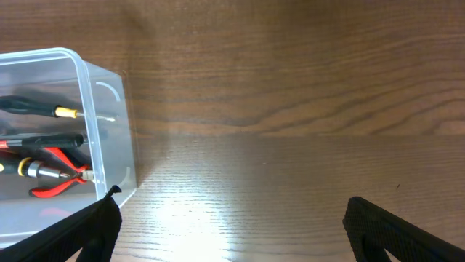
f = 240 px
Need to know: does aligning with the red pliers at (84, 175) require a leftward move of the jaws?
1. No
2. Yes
2. Yes
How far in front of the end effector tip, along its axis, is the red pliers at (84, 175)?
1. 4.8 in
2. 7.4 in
2. 7.4 in
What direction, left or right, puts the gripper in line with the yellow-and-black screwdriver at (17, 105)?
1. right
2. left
2. left
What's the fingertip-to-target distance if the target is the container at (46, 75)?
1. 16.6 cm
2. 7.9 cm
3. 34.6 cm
3. 34.6 cm
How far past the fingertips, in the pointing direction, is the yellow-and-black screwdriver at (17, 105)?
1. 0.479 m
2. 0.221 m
2. 0.221 m
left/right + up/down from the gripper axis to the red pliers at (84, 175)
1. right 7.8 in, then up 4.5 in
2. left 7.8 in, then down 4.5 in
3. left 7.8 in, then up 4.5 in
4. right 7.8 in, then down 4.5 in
2. left 7.8 in, then down 4.5 in
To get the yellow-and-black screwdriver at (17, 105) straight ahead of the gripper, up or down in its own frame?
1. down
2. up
1. down
